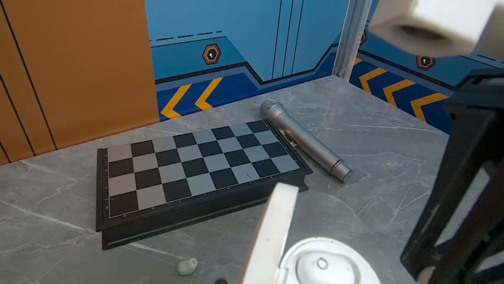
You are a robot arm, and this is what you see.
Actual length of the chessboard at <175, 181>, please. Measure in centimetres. 31.3 centimetres
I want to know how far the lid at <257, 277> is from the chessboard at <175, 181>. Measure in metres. 0.353 metres
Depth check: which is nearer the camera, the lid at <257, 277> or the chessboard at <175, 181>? The lid
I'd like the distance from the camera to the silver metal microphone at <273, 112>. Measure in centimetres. 58.2 centimetres
